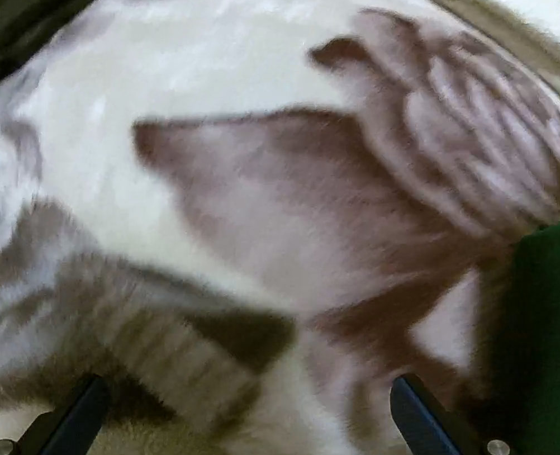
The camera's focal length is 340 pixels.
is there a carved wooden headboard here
No.
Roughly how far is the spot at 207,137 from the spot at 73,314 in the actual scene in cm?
11.1 cm.
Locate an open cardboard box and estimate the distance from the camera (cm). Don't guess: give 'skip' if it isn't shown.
skip
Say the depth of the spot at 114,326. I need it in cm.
10.9 cm.
